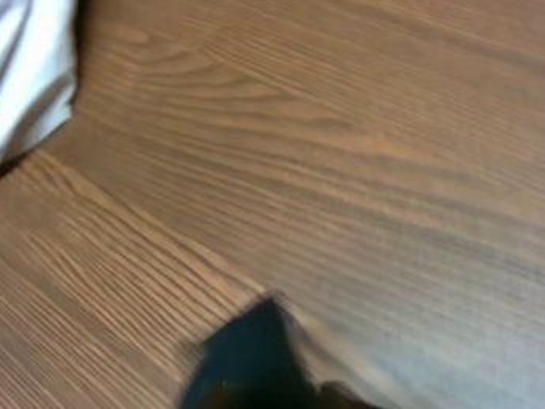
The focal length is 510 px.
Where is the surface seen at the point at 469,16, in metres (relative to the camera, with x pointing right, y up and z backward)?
(0.133, 0.127, -0.346)

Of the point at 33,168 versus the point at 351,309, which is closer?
the point at 351,309

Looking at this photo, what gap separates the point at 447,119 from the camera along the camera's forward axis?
31.7 cm

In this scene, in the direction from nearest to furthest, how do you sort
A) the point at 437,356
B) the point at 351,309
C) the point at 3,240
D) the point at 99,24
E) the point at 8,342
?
the point at 437,356
the point at 351,309
the point at 8,342
the point at 3,240
the point at 99,24

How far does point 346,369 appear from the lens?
26.8 centimetres

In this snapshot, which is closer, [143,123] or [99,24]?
[143,123]

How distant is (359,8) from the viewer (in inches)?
14.56

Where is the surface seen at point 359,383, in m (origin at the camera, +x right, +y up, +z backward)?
(0.046, -0.094, -0.264)

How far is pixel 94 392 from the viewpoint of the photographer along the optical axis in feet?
0.964

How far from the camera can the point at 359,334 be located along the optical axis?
0.901 ft

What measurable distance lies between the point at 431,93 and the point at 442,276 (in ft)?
0.400

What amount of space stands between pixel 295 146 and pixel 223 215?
0.065 metres

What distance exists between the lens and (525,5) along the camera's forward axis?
1.114 feet

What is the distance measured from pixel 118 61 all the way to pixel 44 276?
0.176 metres

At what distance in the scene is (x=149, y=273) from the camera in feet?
1.044

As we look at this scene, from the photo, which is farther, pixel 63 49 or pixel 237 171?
pixel 63 49

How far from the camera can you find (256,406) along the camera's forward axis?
0.079 metres

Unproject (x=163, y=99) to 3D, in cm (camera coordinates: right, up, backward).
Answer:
(-8.0, 7.7, -37.6)

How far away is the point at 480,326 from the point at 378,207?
3.42 inches

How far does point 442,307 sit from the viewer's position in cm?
27.0

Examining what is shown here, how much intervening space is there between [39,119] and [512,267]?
33.3 cm

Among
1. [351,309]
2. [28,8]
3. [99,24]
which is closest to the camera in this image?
[351,309]

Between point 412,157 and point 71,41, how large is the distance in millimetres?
266
